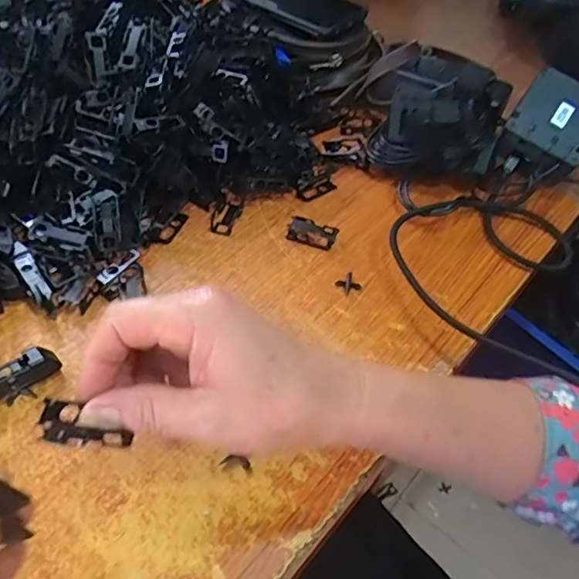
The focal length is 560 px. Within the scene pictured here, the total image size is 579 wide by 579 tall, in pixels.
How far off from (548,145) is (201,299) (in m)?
0.387

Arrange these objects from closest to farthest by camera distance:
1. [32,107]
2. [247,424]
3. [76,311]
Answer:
[247,424], [76,311], [32,107]

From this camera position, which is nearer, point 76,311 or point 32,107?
point 76,311

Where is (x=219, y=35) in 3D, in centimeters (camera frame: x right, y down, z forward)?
(-7.0, -25.4, 56.3)

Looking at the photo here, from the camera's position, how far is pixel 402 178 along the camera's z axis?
1.702 feet

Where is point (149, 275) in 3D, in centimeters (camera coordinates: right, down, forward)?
(-10.6, -1.0, 42.7)

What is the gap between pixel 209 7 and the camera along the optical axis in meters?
0.596

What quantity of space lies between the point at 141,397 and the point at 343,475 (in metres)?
0.139

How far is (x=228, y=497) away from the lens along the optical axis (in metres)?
0.316

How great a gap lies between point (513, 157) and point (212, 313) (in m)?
0.385

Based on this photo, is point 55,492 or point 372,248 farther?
point 372,248

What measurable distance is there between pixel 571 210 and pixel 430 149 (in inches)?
5.59

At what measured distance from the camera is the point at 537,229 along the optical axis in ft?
1.605

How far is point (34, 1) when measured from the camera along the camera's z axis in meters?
0.443

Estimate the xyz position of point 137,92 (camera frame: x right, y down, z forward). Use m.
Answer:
(-0.121, -0.158, 0.449)

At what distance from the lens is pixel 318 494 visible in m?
0.321

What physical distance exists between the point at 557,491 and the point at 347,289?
0.635 feet

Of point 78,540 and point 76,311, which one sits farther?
point 76,311

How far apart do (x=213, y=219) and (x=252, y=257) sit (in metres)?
0.053

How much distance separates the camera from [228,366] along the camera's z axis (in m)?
0.243

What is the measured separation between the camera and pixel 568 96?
50.5cm

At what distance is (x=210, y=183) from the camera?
19.25 inches

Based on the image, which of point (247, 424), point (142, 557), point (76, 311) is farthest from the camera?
point (76, 311)
